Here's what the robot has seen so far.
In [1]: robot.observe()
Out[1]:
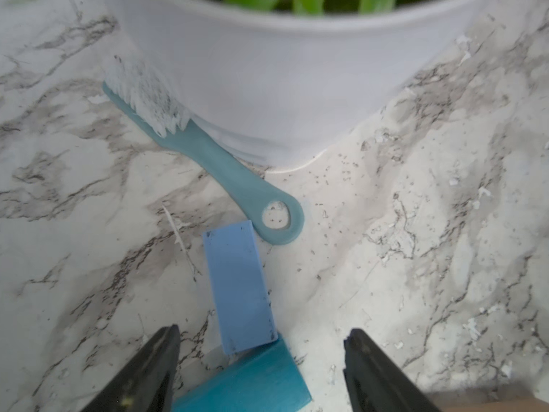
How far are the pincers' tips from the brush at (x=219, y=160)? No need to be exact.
From the end effector fingertips to the brush at (x=219, y=160) it is 0.10 m.

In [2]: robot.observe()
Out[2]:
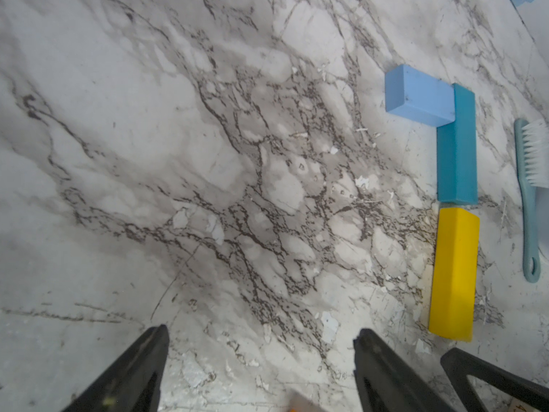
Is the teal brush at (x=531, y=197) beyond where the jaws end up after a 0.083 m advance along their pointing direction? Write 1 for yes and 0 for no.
1

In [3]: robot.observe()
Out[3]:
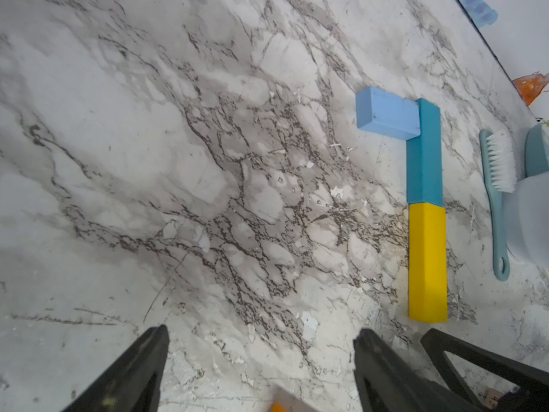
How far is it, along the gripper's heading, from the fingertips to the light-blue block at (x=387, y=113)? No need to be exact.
Only counting the approach direction, the light-blue block at (x=387, y=113) is forward of the fingertip plane by 0.14 m.

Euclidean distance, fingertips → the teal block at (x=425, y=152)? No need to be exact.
Right now, the teal block at (x=425, y=152) is 0.21 m from the gripper tips.

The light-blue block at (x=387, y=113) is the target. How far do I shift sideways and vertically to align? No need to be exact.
Aiming the tool tip at the light-blue block at (x=387, y=113) without moving forward requires 0.10 m right and 0.06 m up.

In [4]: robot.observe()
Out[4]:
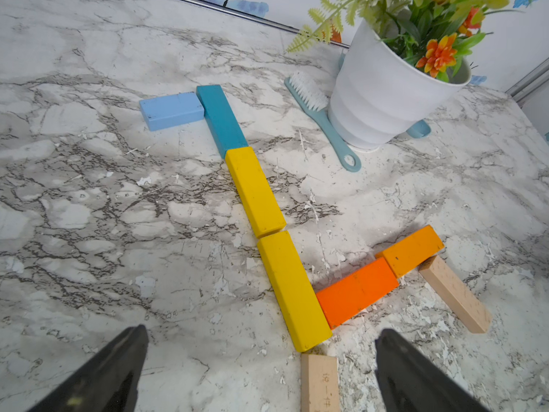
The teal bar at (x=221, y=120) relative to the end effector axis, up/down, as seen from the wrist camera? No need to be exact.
Measured in the wrist cam image, the teal bar at (x=221, y=120)'s vertical distance from the end effector's aim line is 0.04 m up.

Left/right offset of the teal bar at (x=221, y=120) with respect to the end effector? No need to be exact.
The left/right gap between the gripper fingers and the teal bar at (x=221, y=120) measures 0.04 m left.

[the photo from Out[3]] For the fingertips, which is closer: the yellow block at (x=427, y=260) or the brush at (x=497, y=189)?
Relative to the fingertips, the closer of the yellow block at (x=427, y=260) and the brush at (x=497, y=189) is the yellow block.

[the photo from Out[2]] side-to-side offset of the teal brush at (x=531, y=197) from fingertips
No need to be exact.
To line the gripper up with the teal brush at (x=531, y=197), it needs to move 0.29 m right.

